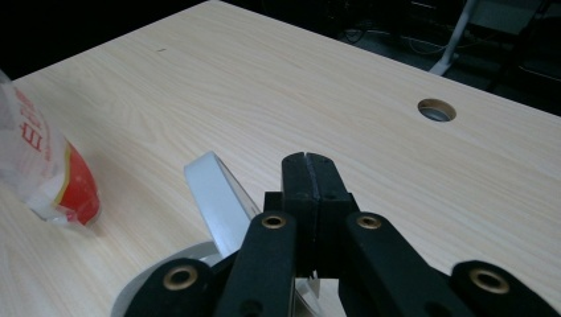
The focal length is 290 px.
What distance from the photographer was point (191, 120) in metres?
0.384

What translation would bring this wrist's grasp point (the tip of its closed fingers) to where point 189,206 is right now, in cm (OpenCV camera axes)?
(-10.2, 4.4, 18.5)

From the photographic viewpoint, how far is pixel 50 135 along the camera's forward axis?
242 millimetres

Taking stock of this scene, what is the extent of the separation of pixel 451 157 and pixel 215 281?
348 millimetres

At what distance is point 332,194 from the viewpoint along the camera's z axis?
3.26 inches

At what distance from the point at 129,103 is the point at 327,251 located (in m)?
0.415

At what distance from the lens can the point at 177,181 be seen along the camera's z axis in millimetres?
318

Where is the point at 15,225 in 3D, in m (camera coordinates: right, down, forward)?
(-0.265, 0.067, 0.286)

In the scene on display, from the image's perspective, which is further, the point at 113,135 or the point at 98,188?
the point at 113,135

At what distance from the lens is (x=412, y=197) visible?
0.300 metres

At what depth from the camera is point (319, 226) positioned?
81 mm

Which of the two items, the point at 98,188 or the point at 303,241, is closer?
the point at 303,241

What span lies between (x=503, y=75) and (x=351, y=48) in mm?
733

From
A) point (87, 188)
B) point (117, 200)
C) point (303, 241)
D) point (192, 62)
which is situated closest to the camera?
point (303, 241)

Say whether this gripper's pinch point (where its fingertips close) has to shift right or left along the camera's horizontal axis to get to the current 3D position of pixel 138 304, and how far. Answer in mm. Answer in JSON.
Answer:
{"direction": "left", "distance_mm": 34}

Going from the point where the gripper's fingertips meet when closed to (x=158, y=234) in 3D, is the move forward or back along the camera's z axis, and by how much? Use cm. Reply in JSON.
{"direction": "forward", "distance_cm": 16.5}

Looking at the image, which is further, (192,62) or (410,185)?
(192,62)

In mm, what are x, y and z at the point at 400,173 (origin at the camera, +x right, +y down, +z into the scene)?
(134, 18, 320)

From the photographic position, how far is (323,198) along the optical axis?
3.16 inches

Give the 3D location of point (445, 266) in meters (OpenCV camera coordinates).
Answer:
(0.146, 0.096, 0.253)

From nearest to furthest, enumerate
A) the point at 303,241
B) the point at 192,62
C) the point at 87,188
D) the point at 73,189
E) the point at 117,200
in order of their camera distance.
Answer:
the point at 303,241 → the point at 73,189 → the point at 87,188 → the point at 117,200 → the point at 192,62

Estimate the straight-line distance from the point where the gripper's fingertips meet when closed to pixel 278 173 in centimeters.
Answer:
21.1

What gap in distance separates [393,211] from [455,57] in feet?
5.360

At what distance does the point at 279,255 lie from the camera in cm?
6.1

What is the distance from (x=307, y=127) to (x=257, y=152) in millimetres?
76

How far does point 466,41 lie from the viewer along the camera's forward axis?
65.97 inches
